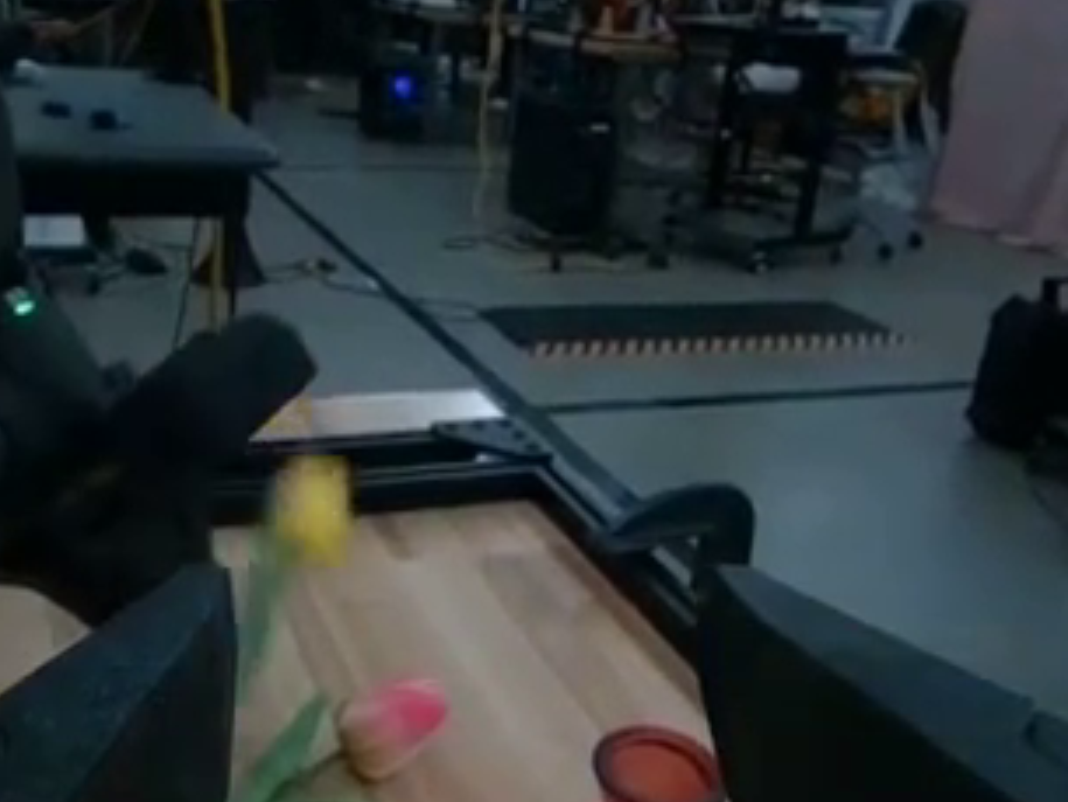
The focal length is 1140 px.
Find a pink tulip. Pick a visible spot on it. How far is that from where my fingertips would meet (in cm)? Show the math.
Where the fingertips would meet: pixel (481, 612), depth ≈ 10.9 cm
Pink tulip: pixel (386, 723), depth ≈ 45.0 cm
Ahead = object depth - fingertip depth = 45.0 - 10.9 = 34.1 cm
Right of the fingertips ≈ -0.4 cm
Down from the fingertips ≈ 10.2 cm
Distance = √(ahead² + right² + down²) = √(34.1² + (-0.4)² + 10.2²) = 35.6 cm
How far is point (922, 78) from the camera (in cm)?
479.0
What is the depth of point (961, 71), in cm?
493.2
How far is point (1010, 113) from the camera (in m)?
4.749
